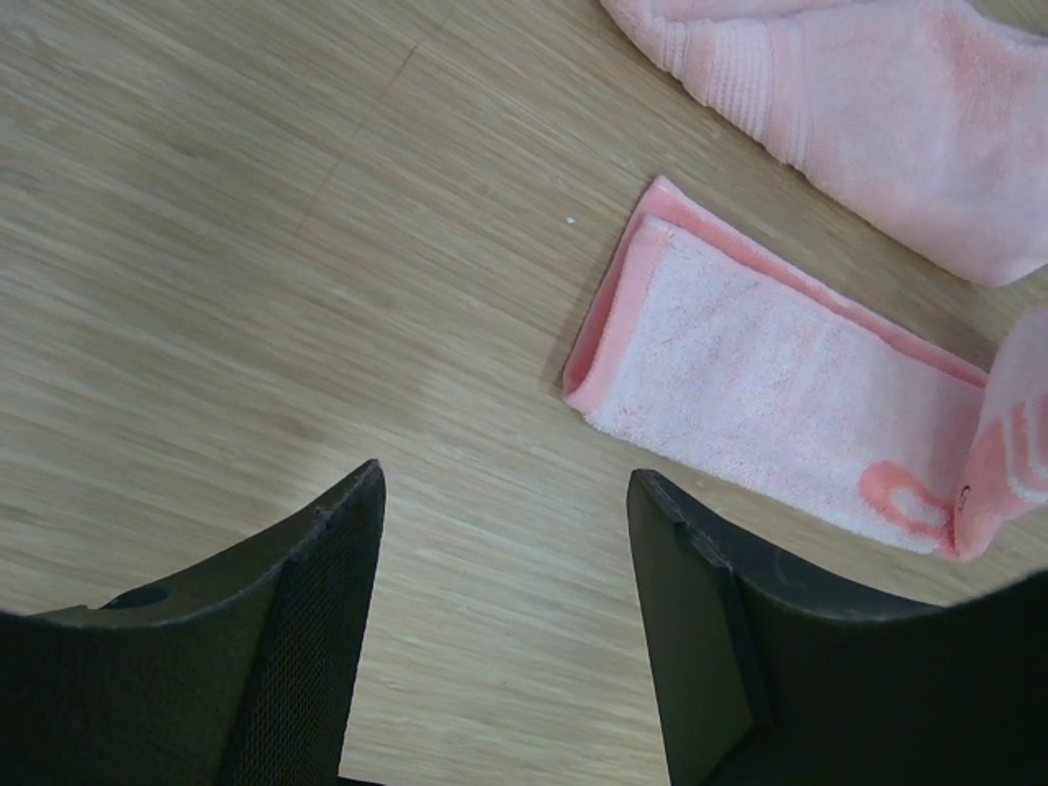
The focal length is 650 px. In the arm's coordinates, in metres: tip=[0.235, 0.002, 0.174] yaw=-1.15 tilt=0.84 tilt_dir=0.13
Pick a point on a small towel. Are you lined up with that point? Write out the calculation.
Small towel: pixel (722, 361)
Going straight down, the gripper lands at: (405, 408)
Offset right in the picture ≈ 0.172 m
Offset up in the picture ≈ 0.022 m
Picture right, in the arm's axes = (cos(yaw), sin(yaw)) = (cos(-1.15), sin(-1.15)) = (0.408, -0.913)
Picture up, in the arm's axes = (-sin(yaw), cos(yaw)) = (0.913, 0.408)
Move = offset right · picture right + offset up · picture up = 0.172 · (0.408, -0.913) + 0.022 · (0.913, 0.408) = (0.090, -0.148) m
Target = tip + move = (0.235, 0.002) + (0.090, -0.148) = (0.325, -0.146) m
Distance to move = √(0.090² + (-0.148)²) = 0.173 m
Lined up (within 0.02 m)? 0.173 ≥ 0.02, so no
